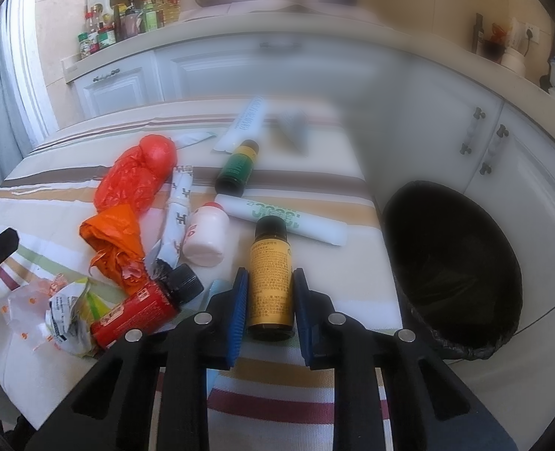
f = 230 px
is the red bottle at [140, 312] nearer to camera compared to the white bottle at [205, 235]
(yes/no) yes
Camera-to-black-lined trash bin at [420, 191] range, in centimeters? 31.2 cm
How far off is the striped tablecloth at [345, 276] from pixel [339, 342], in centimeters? 6.9 cm
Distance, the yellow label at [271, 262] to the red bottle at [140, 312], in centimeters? 7.4 cm
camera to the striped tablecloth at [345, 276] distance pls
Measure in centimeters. 13.5 cm
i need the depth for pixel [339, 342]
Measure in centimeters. 7.0 cm
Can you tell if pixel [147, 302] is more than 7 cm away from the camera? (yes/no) yes
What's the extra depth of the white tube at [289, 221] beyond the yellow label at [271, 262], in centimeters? 3.8 cm
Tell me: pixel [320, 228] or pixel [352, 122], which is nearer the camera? pixel [320, 228]
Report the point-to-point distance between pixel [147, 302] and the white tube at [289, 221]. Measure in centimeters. 10.2 cm
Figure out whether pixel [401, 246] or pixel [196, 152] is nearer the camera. pixel [196, 152]
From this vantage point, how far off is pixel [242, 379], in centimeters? 9.5 cm
